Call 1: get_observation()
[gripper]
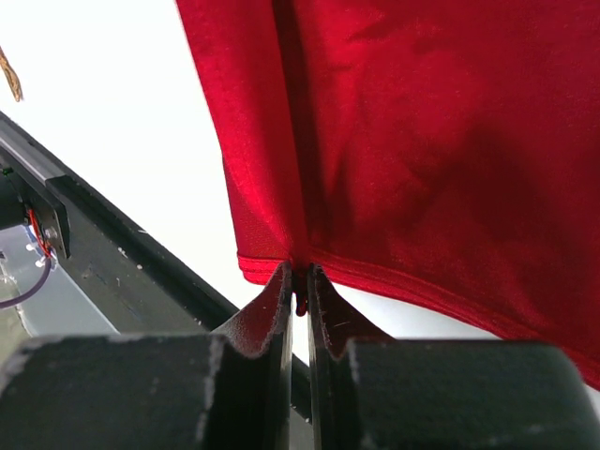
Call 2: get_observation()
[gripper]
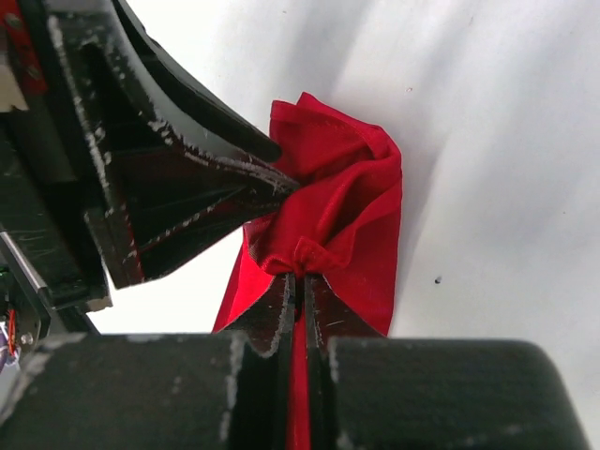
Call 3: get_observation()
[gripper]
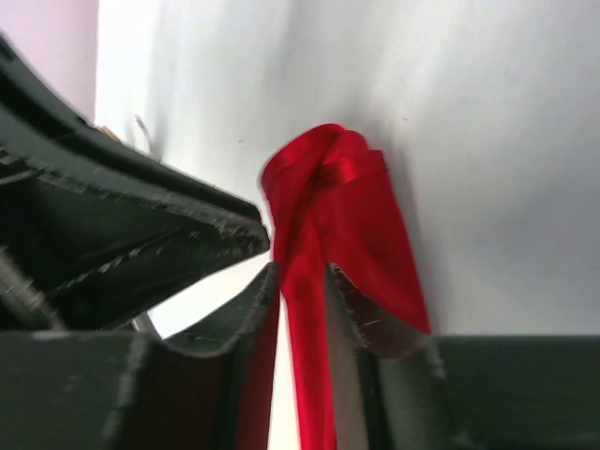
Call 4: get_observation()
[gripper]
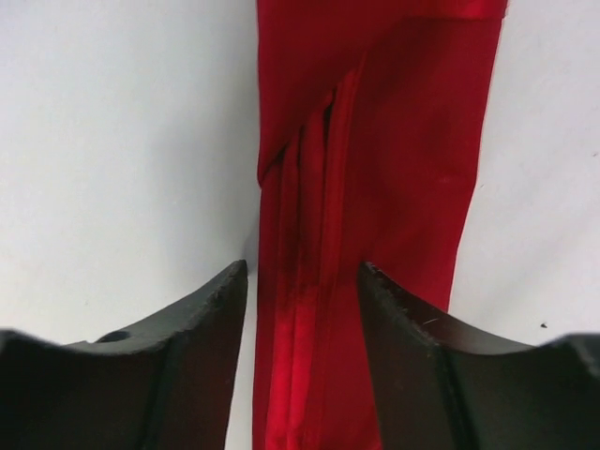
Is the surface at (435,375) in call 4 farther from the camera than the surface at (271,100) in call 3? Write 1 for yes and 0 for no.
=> 0
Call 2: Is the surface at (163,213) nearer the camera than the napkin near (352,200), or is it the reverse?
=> The surface at (163,213).
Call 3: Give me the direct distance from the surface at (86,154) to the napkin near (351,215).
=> 0.106 m.
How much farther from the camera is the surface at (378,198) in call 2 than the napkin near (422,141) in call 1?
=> 0.029 m.
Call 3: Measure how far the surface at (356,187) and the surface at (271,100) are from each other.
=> 0.099 m.
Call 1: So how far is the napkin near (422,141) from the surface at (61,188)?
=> 0.377 m.
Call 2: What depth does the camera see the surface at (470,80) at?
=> 0.159 m.
